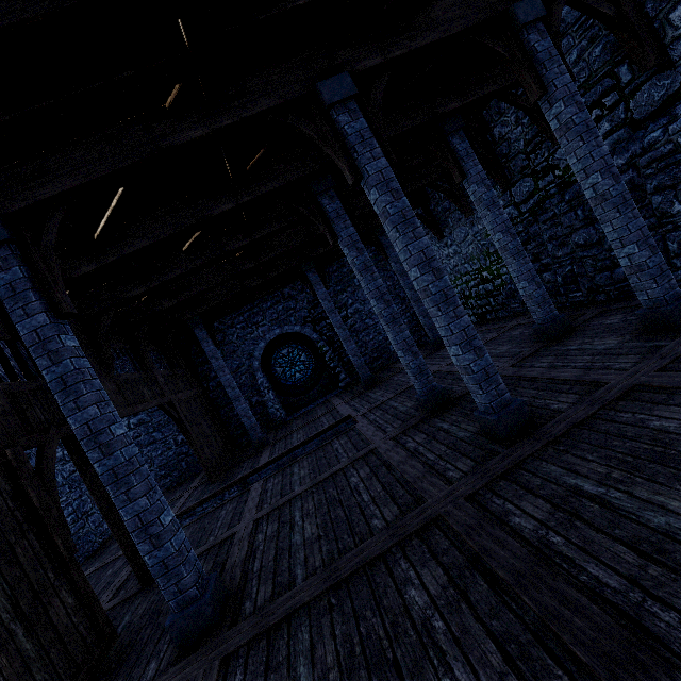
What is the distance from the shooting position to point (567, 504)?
10.2ft

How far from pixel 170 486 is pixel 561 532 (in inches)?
610

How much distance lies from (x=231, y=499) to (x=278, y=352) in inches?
347

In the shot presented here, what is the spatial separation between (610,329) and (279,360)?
13.0 meters

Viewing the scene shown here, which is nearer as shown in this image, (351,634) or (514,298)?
(351,634)

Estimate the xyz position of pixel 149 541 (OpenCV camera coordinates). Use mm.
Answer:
(-2232, 2344, 3979)

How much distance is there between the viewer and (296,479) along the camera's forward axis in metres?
7.49

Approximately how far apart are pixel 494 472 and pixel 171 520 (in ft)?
13.0

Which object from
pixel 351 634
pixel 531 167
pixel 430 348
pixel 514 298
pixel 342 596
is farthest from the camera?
pixel 430 348

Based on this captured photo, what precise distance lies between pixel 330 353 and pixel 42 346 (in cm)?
1202

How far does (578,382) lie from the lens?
5176 millimetres

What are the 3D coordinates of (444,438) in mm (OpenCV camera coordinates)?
(1729, 1641, 5676)

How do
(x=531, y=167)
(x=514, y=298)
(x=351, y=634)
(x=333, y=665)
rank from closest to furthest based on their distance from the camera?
(x=333, y=665)
(x=351, y=634)
(x=531, y=167)
(x=514, y=298)

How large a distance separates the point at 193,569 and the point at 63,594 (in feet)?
5.69

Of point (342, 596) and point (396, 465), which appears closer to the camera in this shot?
point (342, 596)

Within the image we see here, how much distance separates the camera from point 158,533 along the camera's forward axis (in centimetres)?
400

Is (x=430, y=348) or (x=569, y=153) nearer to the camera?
(x=569, y=153)

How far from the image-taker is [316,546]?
15.0 ft

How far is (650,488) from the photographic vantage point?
2.83 meters

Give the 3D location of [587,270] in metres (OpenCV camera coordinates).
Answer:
(6.13, -1.73, 8.44)

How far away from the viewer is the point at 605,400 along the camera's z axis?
169 inches

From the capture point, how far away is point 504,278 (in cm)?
1207

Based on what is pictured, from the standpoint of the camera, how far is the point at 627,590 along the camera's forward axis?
2219mm
